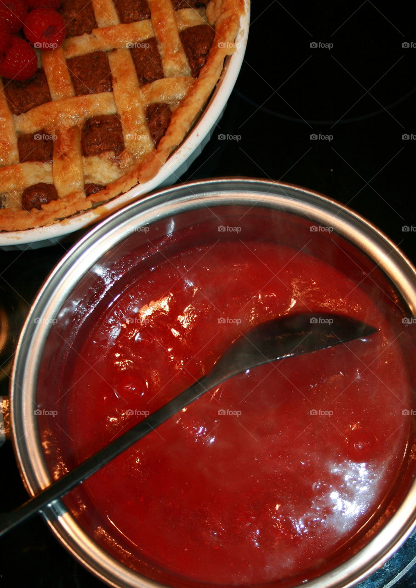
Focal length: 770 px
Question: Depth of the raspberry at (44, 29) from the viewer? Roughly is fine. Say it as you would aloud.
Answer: thirty-nine centimetres

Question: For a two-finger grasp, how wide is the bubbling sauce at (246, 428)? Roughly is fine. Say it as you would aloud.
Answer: fifteen centimetres

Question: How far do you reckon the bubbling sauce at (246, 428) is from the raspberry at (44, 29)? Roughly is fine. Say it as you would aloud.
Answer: twenty-two centimetres

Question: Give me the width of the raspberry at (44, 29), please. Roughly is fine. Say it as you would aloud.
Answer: two centimetres

